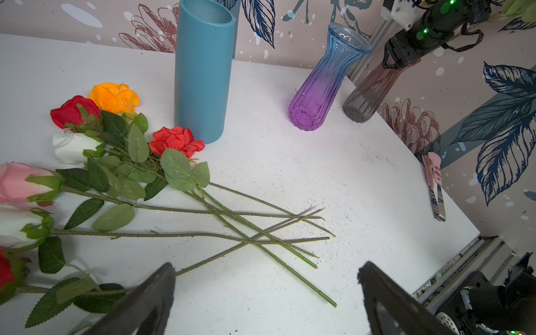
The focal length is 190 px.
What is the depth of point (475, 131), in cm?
55.6
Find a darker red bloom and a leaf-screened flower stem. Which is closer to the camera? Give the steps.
Darker red bloom: pixel (66, 114), depth ~ 29.2 cm
Leaf-screened flower stem: pixel (64, 189), depth ~ 25.7 cm
Compare the depths: 25.7 < 29.2
Closer to the camera: leaf-screened flower stem
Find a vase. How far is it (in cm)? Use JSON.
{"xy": [349, 45], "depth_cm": 36.8}
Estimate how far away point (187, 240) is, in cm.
28.8
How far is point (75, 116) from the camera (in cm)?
29.4
